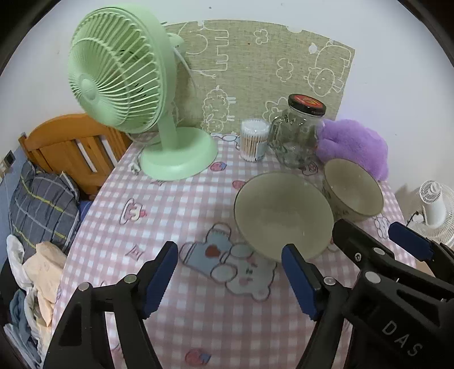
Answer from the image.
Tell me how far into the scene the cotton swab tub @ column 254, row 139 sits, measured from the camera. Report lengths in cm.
30.8cm
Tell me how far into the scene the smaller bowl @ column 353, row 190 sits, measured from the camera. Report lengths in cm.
26.2cm
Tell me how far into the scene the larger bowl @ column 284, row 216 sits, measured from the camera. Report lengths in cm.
23.9cm
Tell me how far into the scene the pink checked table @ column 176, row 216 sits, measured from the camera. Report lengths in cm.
26.9cm
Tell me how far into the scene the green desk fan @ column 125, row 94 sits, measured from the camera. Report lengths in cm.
14.2cm
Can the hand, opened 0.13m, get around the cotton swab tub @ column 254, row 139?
yes
